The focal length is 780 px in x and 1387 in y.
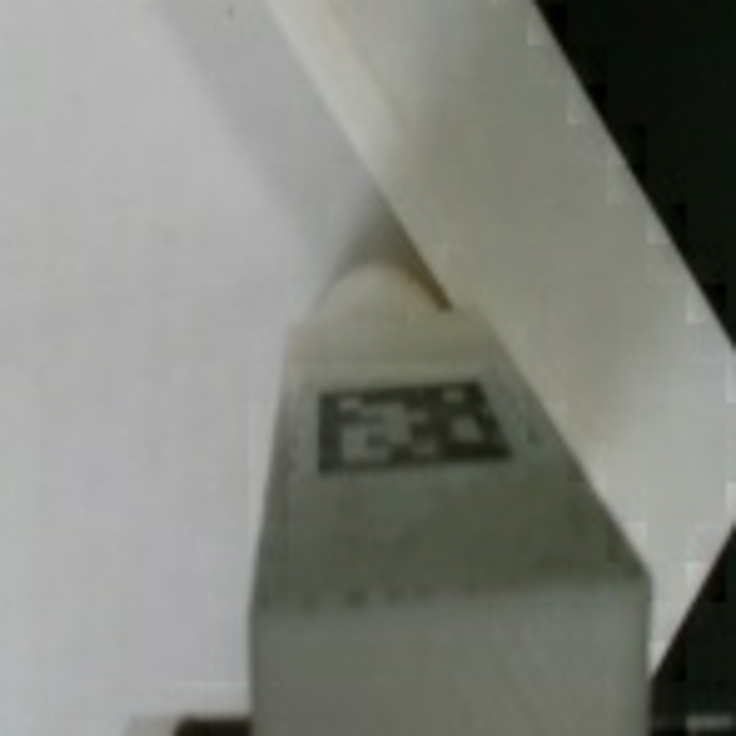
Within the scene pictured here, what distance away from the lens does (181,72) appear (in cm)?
13.8

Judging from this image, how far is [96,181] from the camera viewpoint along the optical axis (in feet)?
0.459

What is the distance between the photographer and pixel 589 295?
120 mm

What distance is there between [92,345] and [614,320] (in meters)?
0.091

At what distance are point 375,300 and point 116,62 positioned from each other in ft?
0.167

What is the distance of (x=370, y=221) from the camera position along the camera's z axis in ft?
0.465

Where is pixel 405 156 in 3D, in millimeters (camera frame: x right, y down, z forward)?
(6, -18, 116)

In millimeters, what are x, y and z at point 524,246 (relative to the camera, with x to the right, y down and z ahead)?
(24, -10, 118)

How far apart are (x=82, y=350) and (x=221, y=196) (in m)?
0.030

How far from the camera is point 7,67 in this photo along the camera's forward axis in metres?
0.137

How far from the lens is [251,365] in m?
0.145

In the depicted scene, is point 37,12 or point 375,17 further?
point 37,12

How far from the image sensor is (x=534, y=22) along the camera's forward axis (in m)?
0.114

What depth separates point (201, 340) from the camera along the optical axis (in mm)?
144

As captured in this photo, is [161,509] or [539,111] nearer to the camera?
[539,111]

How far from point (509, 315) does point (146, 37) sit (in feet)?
0.225

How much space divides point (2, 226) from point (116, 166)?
0.021 m

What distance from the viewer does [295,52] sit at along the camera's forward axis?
0.452 feet

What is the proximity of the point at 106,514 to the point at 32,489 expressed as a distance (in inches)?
0.54

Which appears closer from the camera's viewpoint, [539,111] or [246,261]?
[539,111]

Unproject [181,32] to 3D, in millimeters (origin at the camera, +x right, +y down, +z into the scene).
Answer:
(-32, -33, 137)
